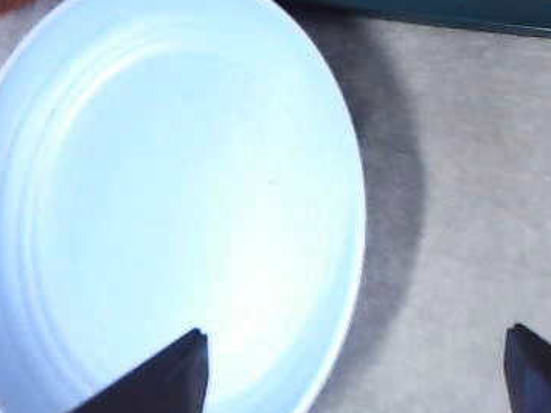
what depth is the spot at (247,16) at 256 mm.
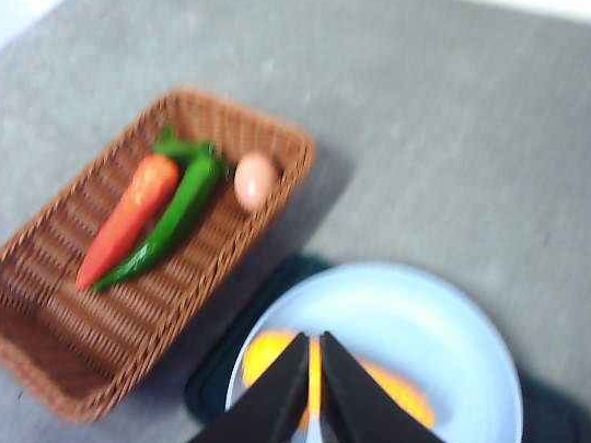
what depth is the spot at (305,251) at 452 mm.
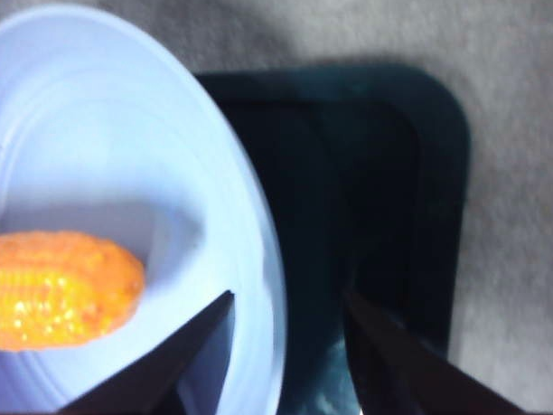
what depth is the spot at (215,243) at 152 mm.
